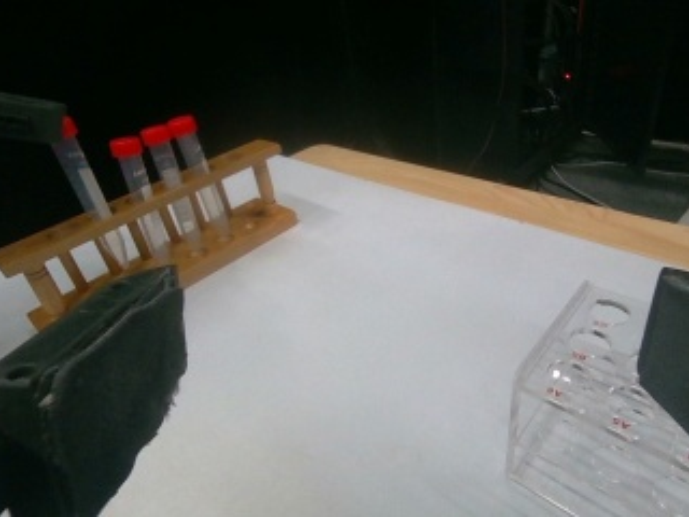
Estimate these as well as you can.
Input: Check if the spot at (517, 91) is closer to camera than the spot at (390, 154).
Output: Yep
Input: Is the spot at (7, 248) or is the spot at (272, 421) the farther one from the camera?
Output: The spot at (7, 248)
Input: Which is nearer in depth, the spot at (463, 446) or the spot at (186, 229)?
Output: The spot at (463, 446)
